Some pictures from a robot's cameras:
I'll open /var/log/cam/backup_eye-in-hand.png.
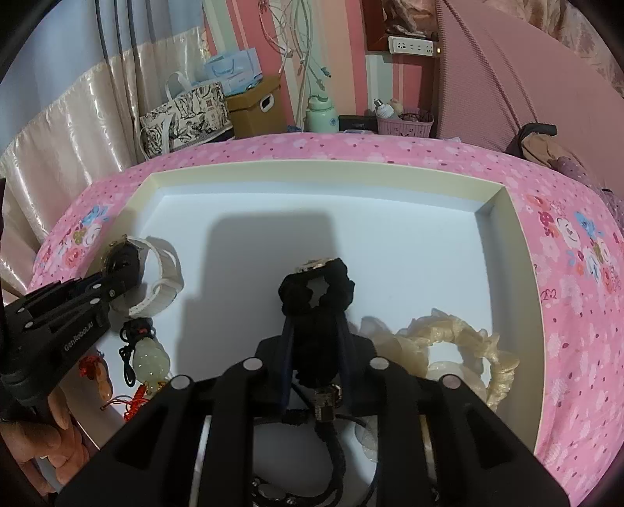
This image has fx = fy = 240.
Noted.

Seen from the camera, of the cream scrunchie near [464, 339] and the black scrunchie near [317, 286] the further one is the black scrunchie.
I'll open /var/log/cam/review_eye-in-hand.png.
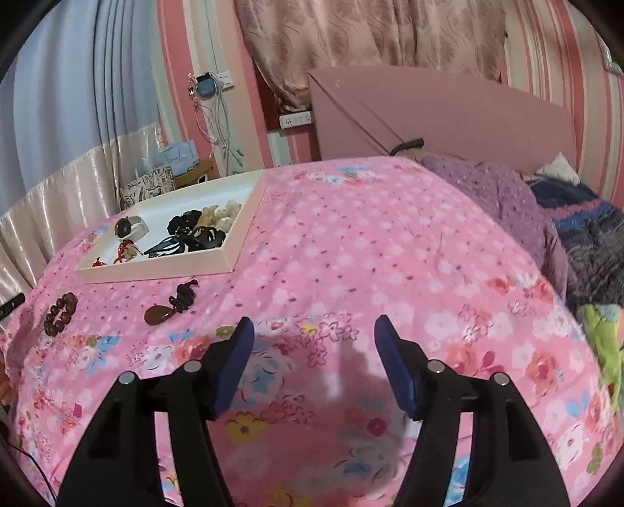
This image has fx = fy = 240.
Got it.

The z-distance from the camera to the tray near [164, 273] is 0.252 metres.
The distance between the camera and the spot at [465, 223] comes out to 0.250 metres.
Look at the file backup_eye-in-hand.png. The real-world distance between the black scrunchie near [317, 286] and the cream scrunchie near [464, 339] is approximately 0.089 metres.
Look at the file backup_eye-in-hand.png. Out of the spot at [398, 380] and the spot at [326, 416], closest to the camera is the spot at [398, 380].
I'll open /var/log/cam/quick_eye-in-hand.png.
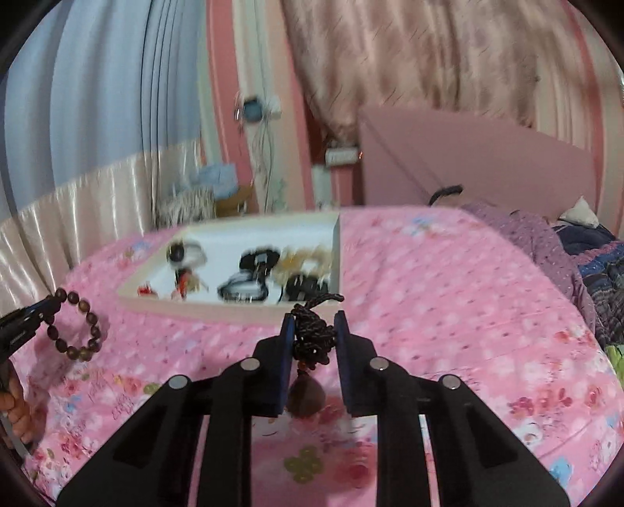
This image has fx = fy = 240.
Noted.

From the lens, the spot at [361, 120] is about 0.889 metres away.
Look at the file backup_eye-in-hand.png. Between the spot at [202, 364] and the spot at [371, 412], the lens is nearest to the spot at [371, 412].
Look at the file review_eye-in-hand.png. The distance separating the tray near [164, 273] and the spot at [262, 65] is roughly 0.985 metres.
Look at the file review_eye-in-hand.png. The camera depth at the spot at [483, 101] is 0.791 metres.
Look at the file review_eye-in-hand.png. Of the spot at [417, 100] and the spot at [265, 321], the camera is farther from the spot at [417, 100].
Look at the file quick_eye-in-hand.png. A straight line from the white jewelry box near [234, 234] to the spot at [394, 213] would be 0.326 metres long.
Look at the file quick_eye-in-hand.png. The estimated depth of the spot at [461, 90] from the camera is 0.788 metres.
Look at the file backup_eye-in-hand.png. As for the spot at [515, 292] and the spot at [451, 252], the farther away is the spot at [451, 252].
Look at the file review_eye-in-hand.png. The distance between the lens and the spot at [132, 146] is 0.775 metres.
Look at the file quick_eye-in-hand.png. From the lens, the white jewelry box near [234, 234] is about 0.460 metres away.
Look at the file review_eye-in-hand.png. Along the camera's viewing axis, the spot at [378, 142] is 0.927 metres out.
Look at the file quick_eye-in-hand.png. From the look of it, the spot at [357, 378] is 0.073 metres from the camera.
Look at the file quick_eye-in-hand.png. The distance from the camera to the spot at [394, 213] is 0.469 metres.
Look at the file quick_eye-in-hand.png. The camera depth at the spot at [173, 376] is 0.065 metres.
